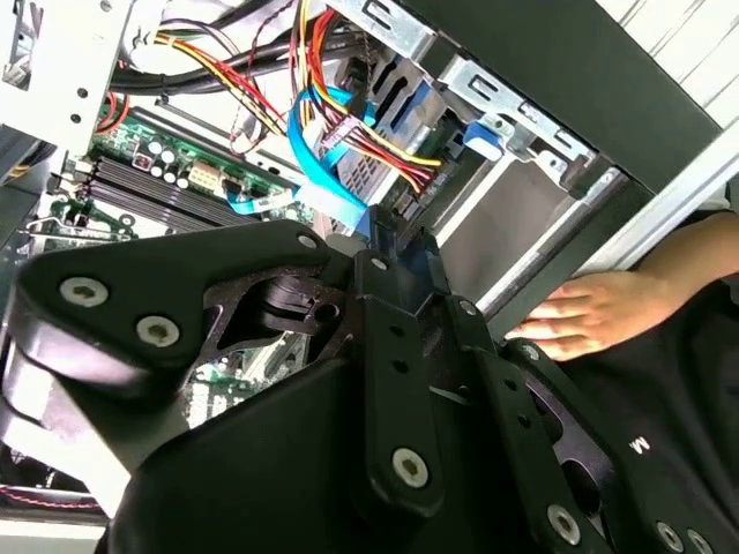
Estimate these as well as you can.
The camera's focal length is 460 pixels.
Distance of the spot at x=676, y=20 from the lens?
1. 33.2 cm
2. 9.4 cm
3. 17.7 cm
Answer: 1. 33.2 cm
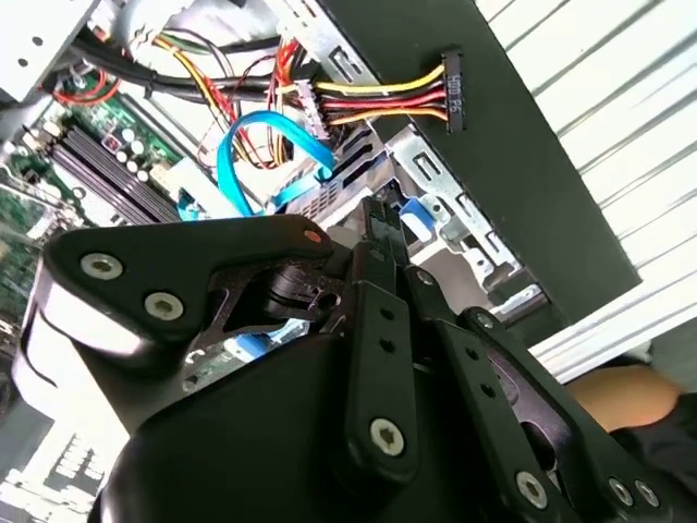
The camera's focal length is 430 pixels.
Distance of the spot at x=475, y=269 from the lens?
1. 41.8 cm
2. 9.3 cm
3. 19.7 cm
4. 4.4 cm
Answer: 3. 19.7 cm
